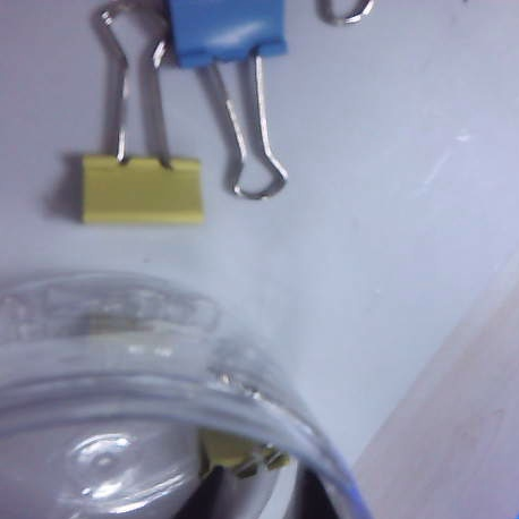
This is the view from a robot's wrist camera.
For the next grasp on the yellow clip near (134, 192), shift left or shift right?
Left
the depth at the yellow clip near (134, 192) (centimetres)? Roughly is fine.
12 cm
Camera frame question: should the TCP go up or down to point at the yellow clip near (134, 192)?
Up
